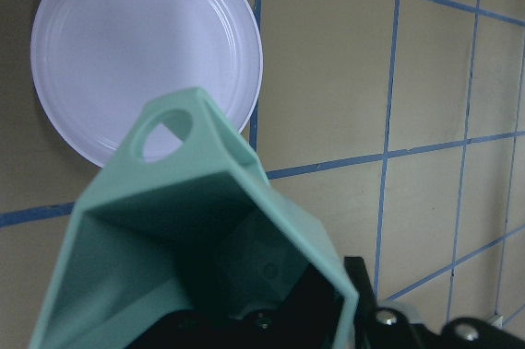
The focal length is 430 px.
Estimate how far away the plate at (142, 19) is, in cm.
36.7
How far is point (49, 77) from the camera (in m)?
0.307
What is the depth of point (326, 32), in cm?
51.7
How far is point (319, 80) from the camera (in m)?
0.520
